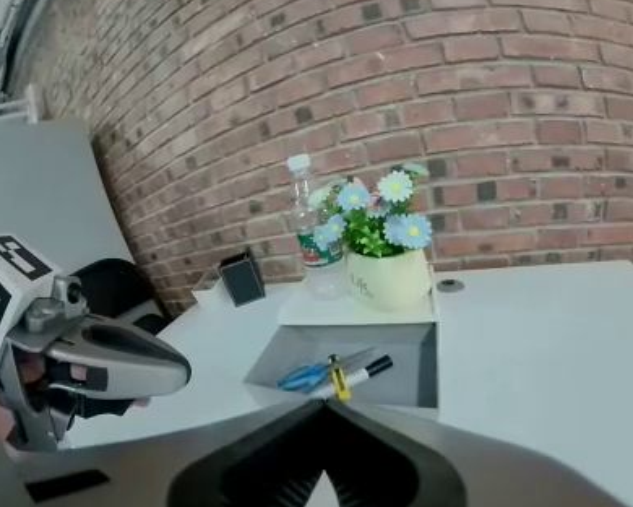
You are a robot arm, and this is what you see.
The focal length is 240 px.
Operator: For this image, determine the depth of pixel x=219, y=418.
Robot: Pixel x=219, y=418 sits about 0.302 meters away.
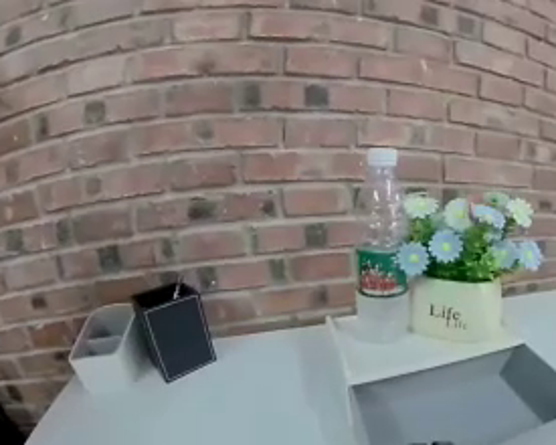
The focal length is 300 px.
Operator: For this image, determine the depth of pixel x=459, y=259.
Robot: Pixel x=459, y=259 sits about 0.285 meters away.
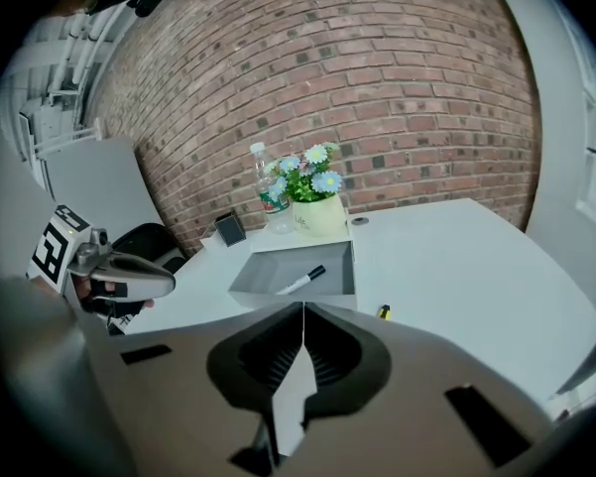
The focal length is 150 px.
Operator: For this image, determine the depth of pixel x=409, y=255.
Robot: Pixel x=409, y=255 sits about 0.284 meters away.
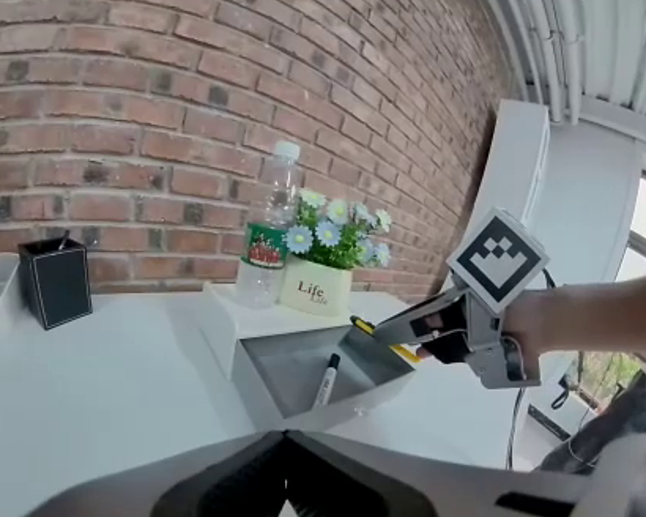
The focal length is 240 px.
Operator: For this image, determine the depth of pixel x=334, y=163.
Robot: Pixel x=334, y=163 sits about 0.639 meters away.
